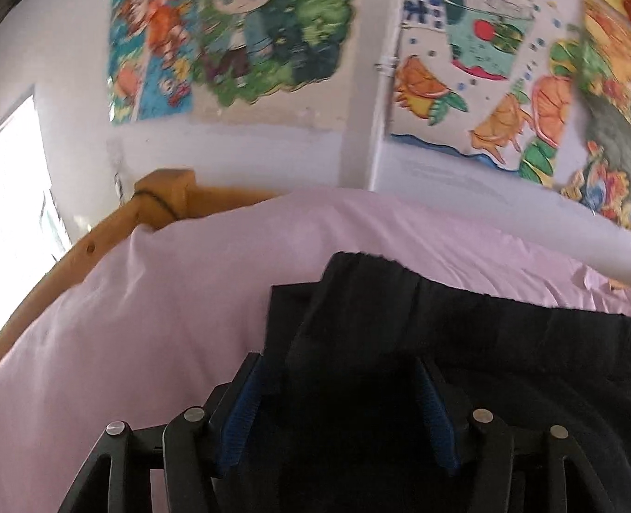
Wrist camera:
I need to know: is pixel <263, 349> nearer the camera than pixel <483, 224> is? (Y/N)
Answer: Y
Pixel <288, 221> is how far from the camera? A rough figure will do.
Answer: Approx. 27 cm
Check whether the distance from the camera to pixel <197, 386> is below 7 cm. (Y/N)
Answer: N
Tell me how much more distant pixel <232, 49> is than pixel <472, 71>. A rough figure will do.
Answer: Approx. 6 cm
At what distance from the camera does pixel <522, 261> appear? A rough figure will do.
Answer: Approx. 29 cm
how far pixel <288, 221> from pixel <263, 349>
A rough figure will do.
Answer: Approx. 13 cm
